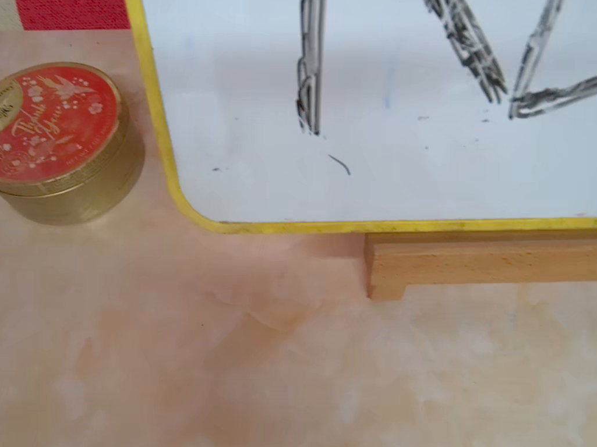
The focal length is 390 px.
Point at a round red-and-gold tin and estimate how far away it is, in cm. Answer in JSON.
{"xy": [48, 139], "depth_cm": 23.7}
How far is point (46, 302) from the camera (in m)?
0.235
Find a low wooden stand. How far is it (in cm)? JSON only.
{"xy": [576, 262], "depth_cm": 18.0}
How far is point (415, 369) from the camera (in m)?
0.216
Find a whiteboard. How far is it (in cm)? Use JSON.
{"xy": [474, 168], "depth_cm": 17.6}
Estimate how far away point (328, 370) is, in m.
0.217
